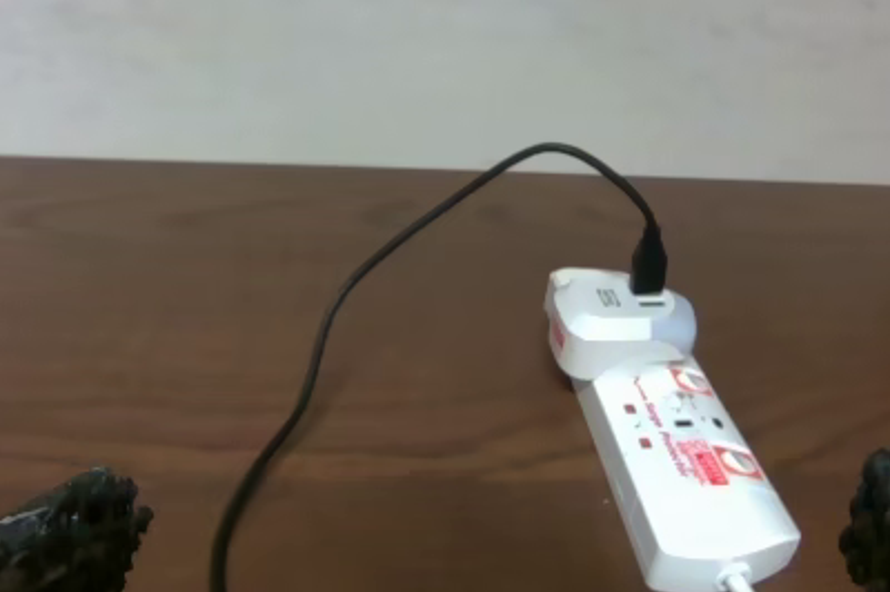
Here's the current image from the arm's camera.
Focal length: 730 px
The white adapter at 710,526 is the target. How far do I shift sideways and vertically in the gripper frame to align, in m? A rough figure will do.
Shift 0.09 meters to the right and 0.13 meters down.
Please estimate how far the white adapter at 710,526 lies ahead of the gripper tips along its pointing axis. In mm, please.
Around 140 millimeters to go.
